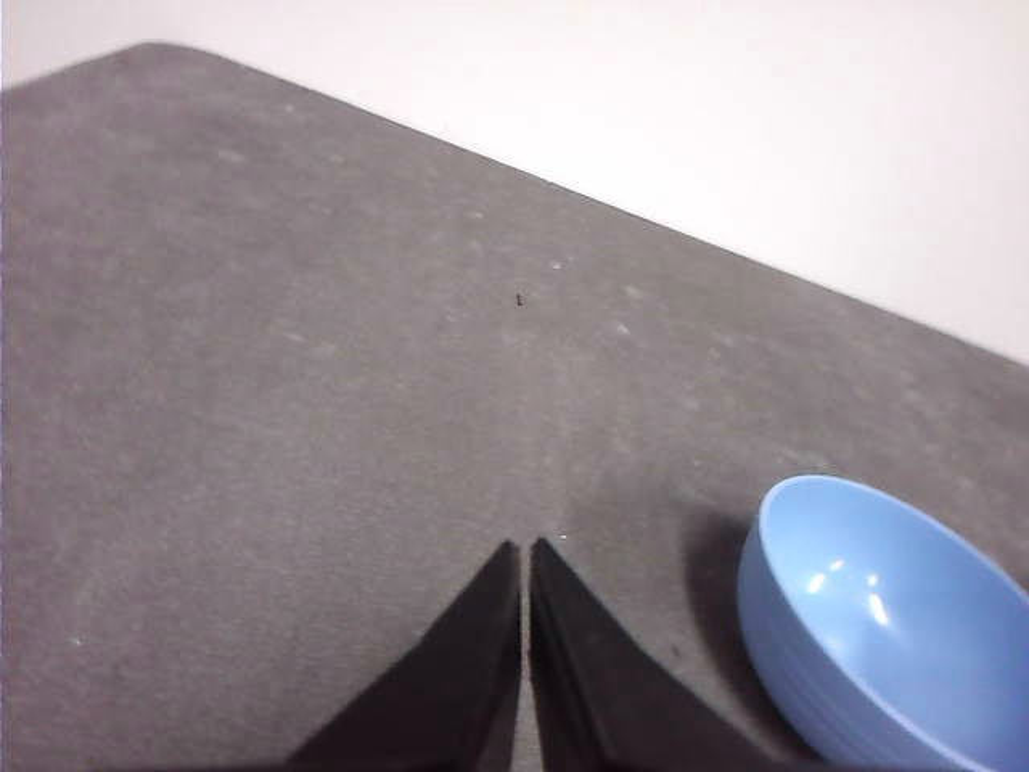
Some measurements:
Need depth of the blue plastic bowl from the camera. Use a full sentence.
The depth at the blue plastic bowl is 32.2 centimeters.
